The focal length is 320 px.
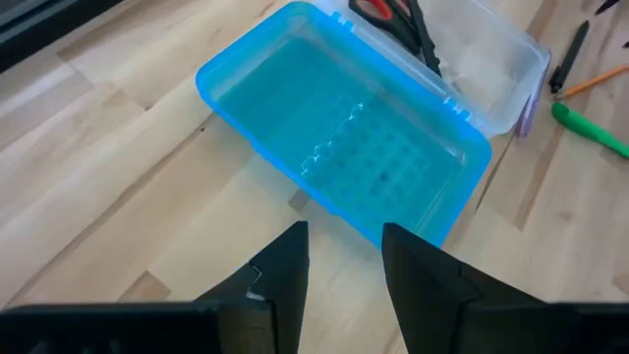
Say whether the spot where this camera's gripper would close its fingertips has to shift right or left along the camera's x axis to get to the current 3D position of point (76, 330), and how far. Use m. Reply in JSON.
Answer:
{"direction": "left", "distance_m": 0.037}

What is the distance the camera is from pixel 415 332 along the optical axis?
0.259 ft

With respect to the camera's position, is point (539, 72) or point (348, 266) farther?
point (539, 72)

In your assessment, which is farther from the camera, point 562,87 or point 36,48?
point 562,87

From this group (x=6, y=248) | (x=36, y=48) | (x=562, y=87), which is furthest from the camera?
(x=562, y=87)

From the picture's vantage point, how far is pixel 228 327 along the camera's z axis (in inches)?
1.45

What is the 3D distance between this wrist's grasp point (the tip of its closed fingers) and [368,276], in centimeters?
14.6

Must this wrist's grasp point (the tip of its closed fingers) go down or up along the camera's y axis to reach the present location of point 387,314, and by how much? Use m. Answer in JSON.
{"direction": "down", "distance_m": 0.080}

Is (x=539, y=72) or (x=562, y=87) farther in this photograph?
(x=562, y=87)

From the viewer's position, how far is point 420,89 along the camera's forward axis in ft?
0.913

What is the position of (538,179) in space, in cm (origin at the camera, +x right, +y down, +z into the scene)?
(21.7, -0.1, 31.0)

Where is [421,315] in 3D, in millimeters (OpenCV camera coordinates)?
(25, 32, 75)

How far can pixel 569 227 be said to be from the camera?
0.297 meters

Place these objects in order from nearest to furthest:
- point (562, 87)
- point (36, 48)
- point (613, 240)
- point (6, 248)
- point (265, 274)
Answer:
1. point (265, 274)
2. point (6, 248)
3. point (36, 48)
4. point (613, 240)
5. point (562, 87)

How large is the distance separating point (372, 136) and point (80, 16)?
0.270 m

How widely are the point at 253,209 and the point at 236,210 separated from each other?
0.49 inches

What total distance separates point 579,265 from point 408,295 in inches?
11.70

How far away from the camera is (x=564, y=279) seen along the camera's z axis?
0.906ft

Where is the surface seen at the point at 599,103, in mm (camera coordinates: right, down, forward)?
(329, -90, 368)

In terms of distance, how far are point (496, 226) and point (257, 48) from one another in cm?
26.3

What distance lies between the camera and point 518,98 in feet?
0.983

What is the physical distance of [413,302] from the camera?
79mm

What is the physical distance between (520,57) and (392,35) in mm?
137

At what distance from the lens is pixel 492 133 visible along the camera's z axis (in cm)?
27.0

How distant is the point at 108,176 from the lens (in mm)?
230

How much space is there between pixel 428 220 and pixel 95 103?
0.283 meters

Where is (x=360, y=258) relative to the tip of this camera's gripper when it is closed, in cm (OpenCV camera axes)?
(2.3, 4.1, 13.7)
